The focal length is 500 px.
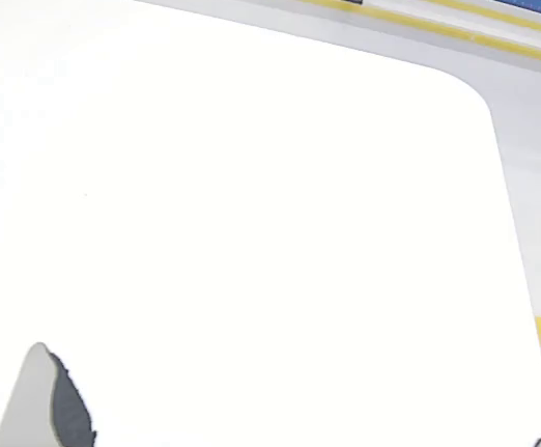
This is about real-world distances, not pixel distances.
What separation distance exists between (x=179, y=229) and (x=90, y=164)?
0.074 metres

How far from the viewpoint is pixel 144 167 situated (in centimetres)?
32.4

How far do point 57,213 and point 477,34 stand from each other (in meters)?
2.524

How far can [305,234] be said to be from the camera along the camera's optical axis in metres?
0.300

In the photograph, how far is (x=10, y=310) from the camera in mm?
245

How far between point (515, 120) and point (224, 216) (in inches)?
77.55

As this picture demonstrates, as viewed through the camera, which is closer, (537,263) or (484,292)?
(484,292)

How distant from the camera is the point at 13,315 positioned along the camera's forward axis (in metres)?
0.243

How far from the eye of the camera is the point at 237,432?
21.3cm

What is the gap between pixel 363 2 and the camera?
2469 mm

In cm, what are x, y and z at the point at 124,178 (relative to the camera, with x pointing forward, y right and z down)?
(31.4, -8.5, -2.5)

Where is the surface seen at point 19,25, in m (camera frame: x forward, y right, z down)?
(0.415, -0.187, -0.146)

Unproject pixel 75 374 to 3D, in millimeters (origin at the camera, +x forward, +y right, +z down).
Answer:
(225, -89, 68)

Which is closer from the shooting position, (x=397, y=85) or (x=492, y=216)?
(x=492, y=216)

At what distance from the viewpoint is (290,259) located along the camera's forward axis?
0.935ft

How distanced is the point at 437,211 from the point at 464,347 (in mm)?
105

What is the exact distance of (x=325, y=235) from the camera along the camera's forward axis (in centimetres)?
30.1

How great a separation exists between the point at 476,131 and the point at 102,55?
0.289m

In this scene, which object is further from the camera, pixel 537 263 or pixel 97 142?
pixel 537 263

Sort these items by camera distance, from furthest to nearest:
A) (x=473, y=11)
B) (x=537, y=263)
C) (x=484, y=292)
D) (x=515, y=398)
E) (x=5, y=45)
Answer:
(x=473, y=11) → (x=537, y=263) → (x=5, y=45) → (x=484, y=292) → (x=515, y=398)

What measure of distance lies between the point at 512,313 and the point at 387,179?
0.400 feet

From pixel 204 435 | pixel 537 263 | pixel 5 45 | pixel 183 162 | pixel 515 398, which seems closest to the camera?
pixel 204 435

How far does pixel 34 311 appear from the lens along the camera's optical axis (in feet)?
0.806
